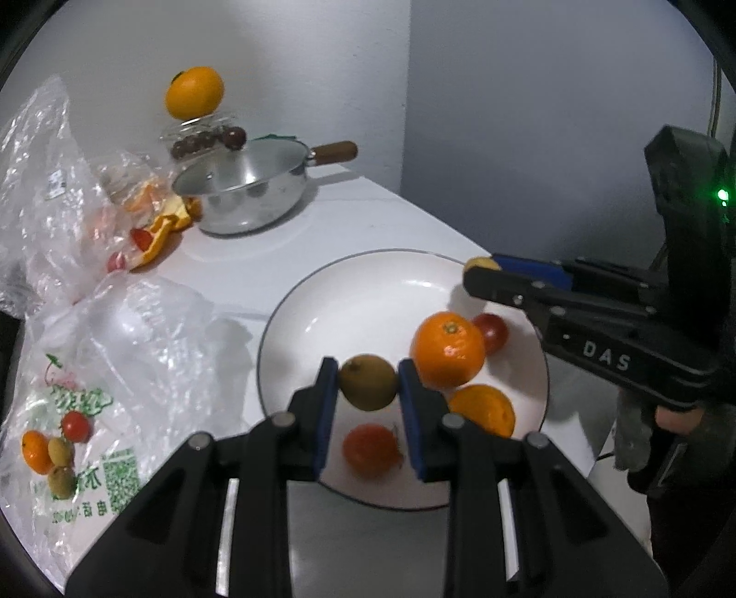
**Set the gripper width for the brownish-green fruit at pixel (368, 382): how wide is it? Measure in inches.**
0.9

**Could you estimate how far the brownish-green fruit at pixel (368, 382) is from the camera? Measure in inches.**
4.2

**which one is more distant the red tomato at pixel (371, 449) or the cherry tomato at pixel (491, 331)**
cherry tomato

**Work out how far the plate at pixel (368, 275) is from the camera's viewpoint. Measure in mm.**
212

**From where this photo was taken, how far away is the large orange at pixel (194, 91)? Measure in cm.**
26.4

